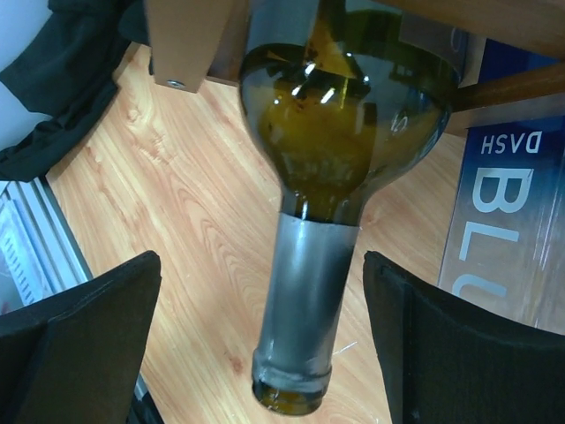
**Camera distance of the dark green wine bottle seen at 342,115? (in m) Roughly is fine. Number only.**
0.11

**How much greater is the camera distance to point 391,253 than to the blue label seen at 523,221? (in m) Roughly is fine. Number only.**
0.12

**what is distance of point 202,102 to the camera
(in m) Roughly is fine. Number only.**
0.36

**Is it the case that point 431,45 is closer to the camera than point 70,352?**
no

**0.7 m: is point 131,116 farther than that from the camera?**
no

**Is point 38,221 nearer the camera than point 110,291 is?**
no

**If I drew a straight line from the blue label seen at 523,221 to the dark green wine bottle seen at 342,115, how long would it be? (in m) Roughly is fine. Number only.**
0.09

